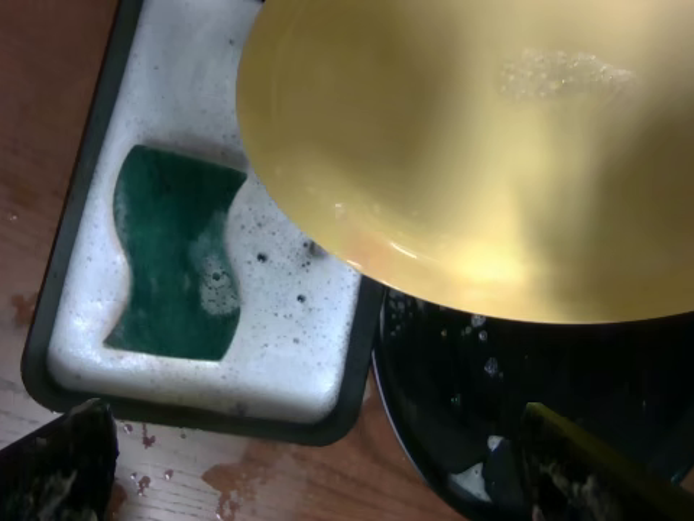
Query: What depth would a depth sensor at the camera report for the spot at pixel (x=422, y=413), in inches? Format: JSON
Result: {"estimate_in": 13.4}
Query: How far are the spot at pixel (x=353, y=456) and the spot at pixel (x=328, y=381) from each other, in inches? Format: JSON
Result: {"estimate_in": 2.5}
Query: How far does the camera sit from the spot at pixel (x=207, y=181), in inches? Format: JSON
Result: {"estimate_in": 10.4}
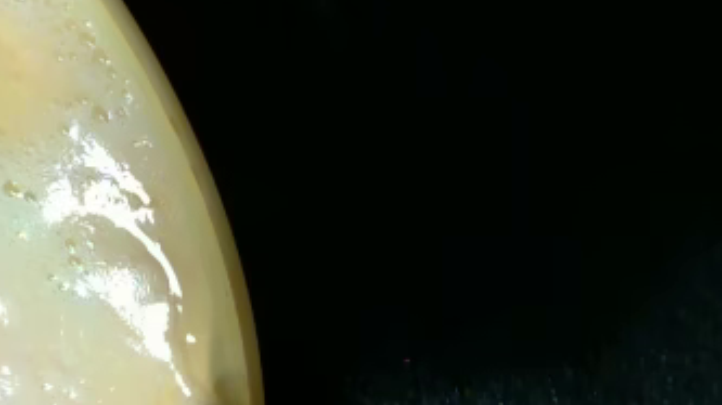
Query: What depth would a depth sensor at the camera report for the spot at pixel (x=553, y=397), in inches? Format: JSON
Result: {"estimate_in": 3.8}
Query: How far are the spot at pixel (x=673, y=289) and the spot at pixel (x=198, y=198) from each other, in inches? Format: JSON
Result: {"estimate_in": 2.3}
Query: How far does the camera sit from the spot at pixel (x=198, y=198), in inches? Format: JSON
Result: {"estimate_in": 3.3}
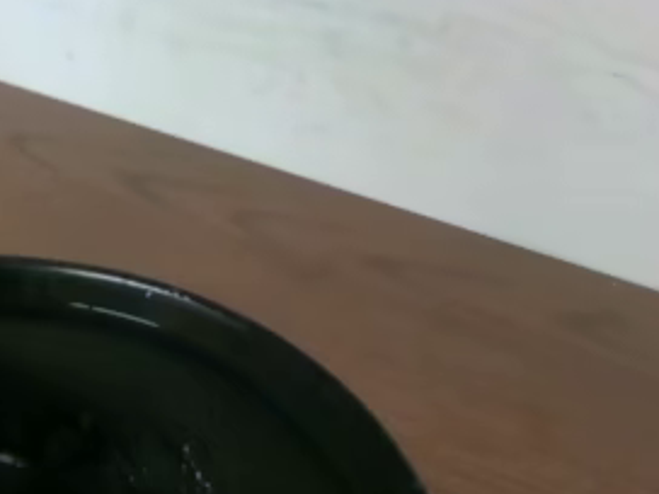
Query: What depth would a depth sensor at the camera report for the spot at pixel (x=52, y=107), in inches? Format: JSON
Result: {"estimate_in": 26.7}
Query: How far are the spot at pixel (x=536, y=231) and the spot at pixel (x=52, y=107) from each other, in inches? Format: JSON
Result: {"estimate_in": 16.6}
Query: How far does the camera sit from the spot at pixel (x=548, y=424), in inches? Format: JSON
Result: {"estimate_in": 16.6}
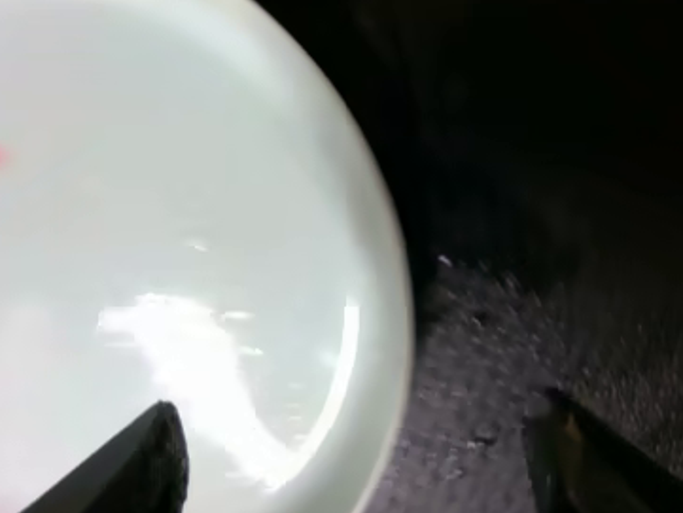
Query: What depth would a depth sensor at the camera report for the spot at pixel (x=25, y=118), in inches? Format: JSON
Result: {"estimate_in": 6.0}
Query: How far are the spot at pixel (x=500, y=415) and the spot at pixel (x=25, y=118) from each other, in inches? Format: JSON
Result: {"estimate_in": 5.5}
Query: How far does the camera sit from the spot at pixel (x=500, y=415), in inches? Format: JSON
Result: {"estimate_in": 6.2}
